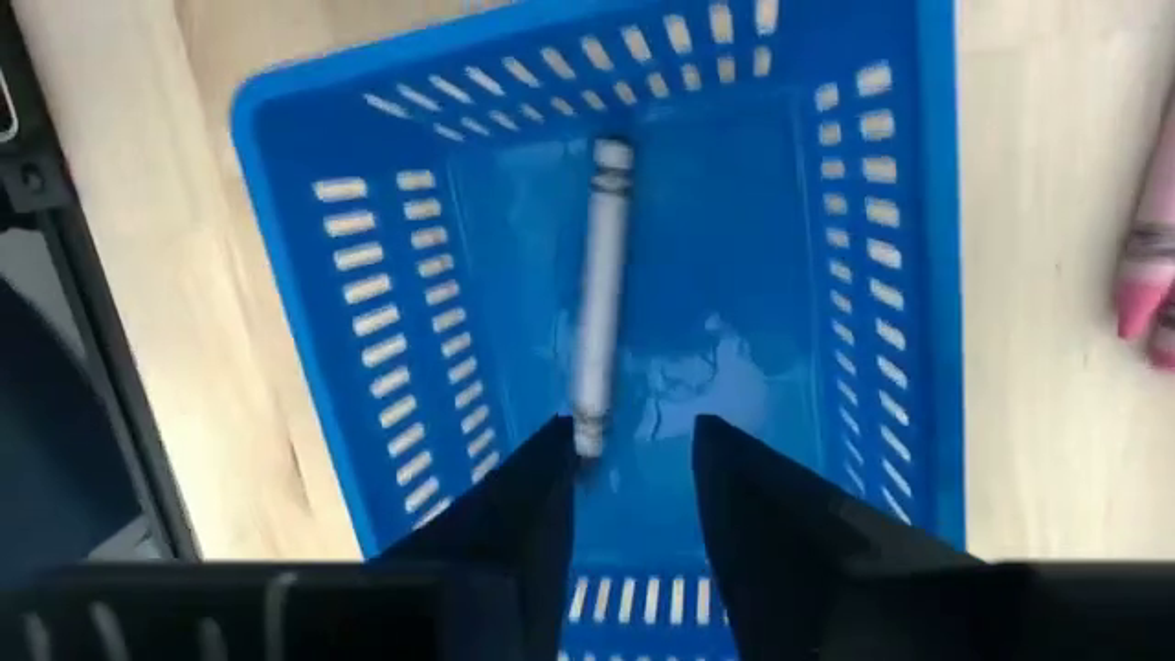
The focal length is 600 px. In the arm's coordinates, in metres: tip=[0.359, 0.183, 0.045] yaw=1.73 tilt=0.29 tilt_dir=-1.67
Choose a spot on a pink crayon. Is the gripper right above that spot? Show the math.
Pink crayon: pixel (1148, 259)
Going straight down, the gripper lands at: (675, 355)
Error right in the image ~ 0.095 m
Error up in the image ~ 0.029 m
Image right, in the arm's axes = (cos(yaw), sin(yaw)) = (cos(1.73), sin(1.73)) = (-0.159, 0.987)
Image up, in the arm's axes = (-sin(yaw), cos(yaw)) = (-0.987, -0.159)
Move = error right * image right + error up * image up = 0.095 * (-0.159, 0.987) + 0.029 * (-0.987, -0.159) = (-0.044, 0.089) m
New position = tip + move = (0.359, 0.183) + (-0.044, 0.089) = (0.315, 0.272) m
Length of the move = sqrt((-0.044)**2 + 0.089**2) = 0.099 m
Lined up (within 0.02 m)? 0.099 >= 0.02, so no
